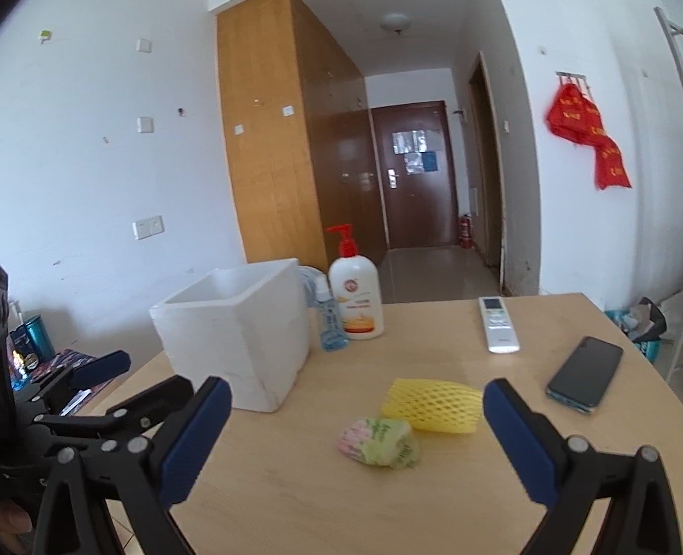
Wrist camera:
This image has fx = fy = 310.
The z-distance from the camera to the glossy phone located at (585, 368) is 0.29 m.
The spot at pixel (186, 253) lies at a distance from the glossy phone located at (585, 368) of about 1.69 m.
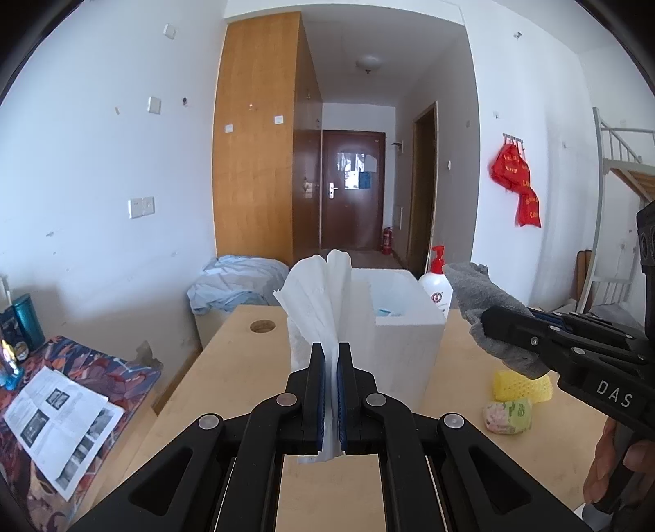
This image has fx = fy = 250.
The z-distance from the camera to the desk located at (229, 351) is 0.45 m.
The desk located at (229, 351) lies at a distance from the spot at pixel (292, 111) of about 1.58 m.
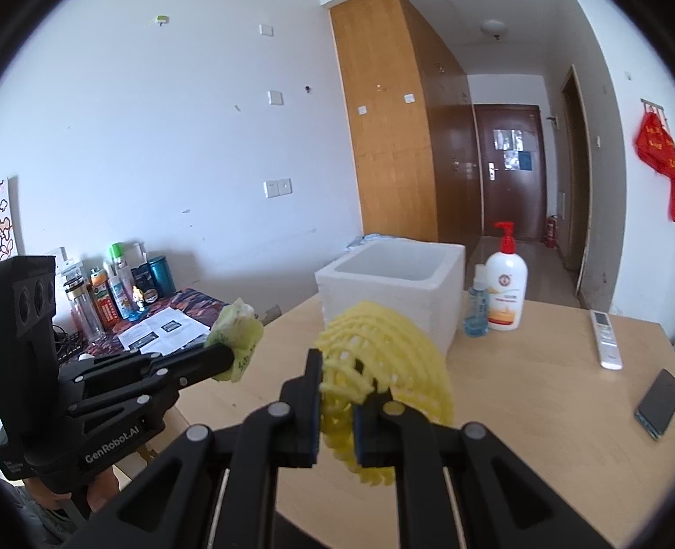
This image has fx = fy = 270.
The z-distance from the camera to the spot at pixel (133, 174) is 0.76 m.
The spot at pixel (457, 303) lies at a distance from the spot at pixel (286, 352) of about 0.31 m.
